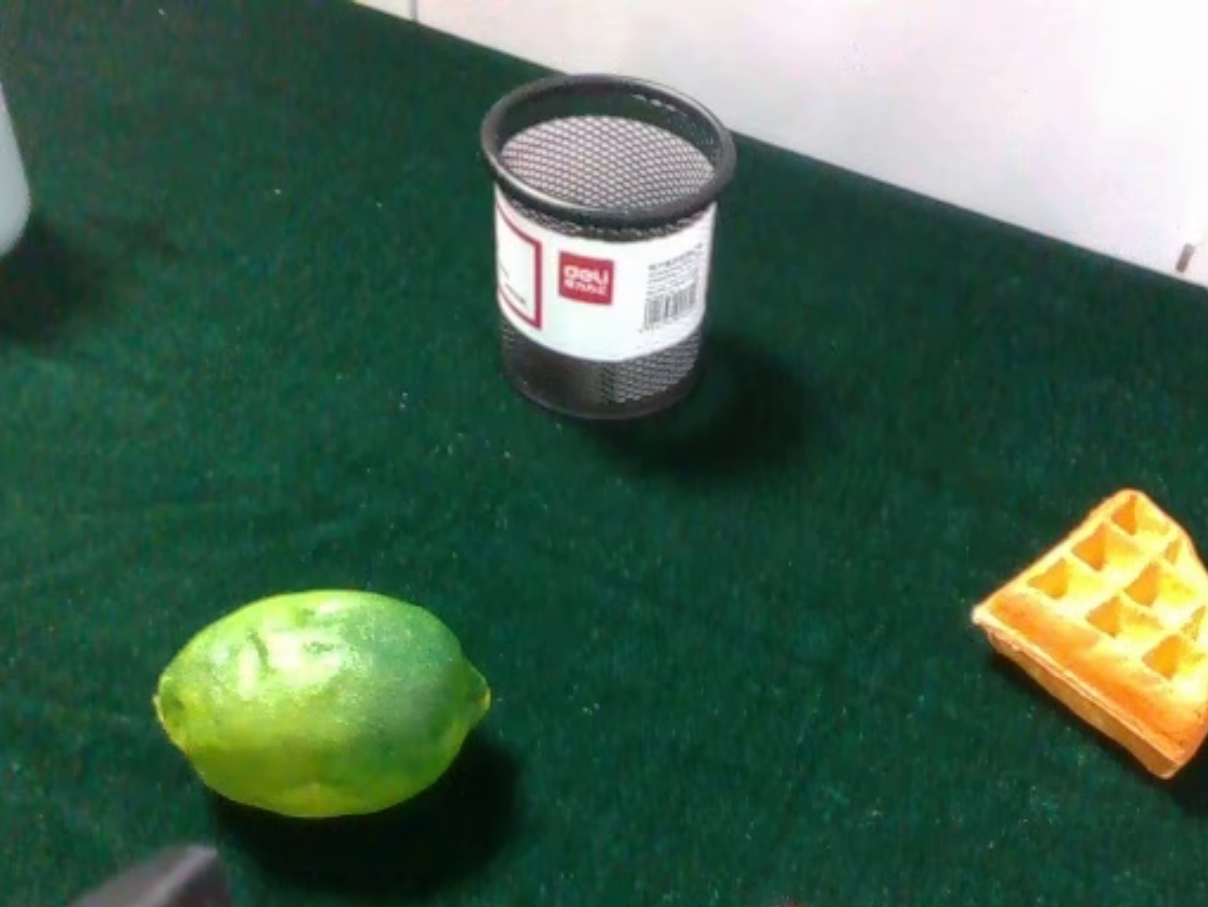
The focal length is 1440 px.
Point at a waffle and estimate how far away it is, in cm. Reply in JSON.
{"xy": [1112, 621], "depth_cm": 47.6}
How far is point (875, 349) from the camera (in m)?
0.602
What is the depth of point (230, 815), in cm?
42.5
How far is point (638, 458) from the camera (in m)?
0.544
